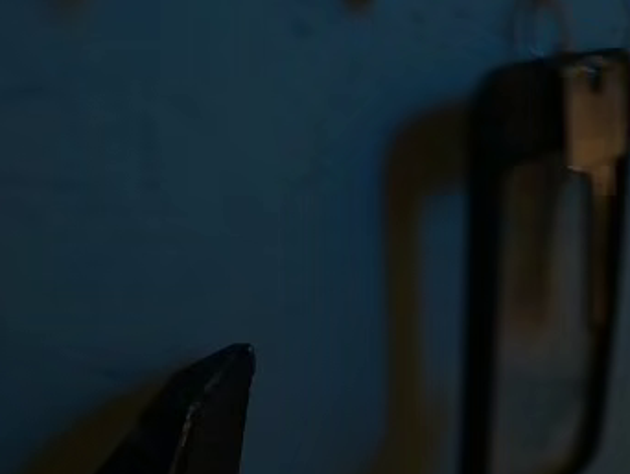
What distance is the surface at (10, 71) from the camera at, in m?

0.093 metres

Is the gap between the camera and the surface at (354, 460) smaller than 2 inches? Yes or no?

no

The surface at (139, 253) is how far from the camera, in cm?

10.8 centimetres

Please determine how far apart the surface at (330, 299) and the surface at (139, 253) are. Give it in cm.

3.5 centimetres

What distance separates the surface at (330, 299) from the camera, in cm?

12.9 centimetres

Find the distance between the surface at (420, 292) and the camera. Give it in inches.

5.5 inches

